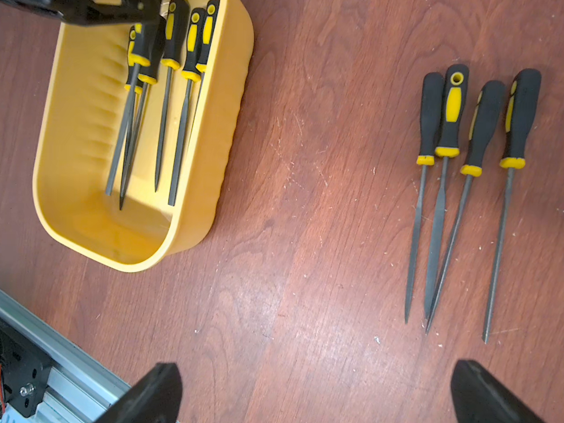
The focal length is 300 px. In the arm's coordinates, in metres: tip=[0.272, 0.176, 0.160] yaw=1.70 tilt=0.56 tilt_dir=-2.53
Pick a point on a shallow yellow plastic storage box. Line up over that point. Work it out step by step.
Shallow yellow plastic storage box: pixel (127, 239)
Where the gripper would land: (373, 283)
Error right in the image ≈ -0.227 m
Error up in the image ≈ 0.029 m
Image right, in the arm's axes = (cos(yaw), sin(yaw)) = (cos(1.70), sin(1.70)) = (-0.129, 0.992)
Image up, in the arm's axes = (-sin(yaw), cos(yaw)) = (-0.992, -0.129)
Move = error right * image right + error up * image up = -0.227 * (-0.129, 0.992) + 0.029 * (-0.992, -0.129) = (0.001, -0.229) m
New position = tip + move = (0.272, 0.176) + (0.001, -0.229) = (0.273, -0.053) m
Distance to move = sqrt(0.001^2 + (-0.229)^2) = 0.229 m
Already lined up (within 0.02 m)? 0.229 >= 0.02, so no
